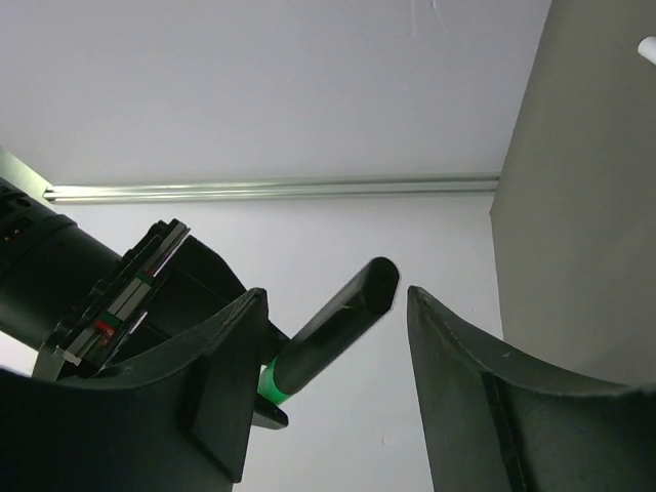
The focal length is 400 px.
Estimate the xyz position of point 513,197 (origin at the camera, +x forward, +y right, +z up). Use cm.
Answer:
(53.7, 24.2, 6.7)

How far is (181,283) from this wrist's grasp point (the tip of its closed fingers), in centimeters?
7.9

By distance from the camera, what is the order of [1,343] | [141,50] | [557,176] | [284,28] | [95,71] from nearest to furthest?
[557,176]
[284,28]
[141,50]
[95,71]
[1,343]

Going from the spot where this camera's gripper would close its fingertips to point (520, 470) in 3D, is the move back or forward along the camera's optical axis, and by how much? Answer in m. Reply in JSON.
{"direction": "back", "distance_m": 0.088}

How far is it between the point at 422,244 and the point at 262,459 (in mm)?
421

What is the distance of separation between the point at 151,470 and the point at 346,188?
2.296 feet

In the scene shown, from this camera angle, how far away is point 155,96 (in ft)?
2.00

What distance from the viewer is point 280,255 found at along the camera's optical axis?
0.73 metres

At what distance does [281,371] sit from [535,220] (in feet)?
1.24

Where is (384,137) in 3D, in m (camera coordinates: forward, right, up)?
(0.650, 0.084, 0.177)

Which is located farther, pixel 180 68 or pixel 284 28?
pixel 180 68

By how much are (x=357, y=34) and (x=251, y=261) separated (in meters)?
0.42

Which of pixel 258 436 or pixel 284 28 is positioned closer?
pixel 284 28

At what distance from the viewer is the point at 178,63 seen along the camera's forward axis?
554mm

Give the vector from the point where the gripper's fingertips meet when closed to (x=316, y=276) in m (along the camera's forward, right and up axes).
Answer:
(0.549, -0.030, -0.032)

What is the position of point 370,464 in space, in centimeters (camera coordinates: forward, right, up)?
(54.5, 5.1, -29.9)

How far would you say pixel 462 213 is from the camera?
0.71m

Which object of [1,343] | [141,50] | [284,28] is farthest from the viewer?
[1,343]

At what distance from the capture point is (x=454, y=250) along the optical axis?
682mm

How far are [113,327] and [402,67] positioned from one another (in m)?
0.50

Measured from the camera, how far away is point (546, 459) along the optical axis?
0.178ft

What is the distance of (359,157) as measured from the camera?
694 millimetres

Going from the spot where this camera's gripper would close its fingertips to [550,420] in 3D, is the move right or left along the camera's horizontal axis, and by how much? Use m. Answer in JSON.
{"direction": "right", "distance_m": 0.025}

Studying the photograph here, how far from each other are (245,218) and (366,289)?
68.2 cm

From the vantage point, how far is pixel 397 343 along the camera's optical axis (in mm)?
620

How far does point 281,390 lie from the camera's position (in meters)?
0.17

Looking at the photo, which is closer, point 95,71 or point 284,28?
point 284,28
